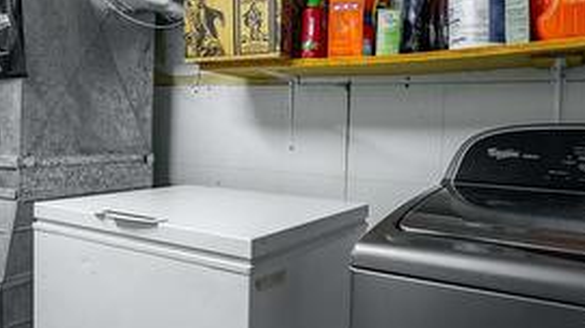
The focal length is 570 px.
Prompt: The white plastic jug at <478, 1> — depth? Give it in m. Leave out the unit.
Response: 1.36

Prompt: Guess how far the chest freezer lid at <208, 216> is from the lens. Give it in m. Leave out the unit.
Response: 1.32

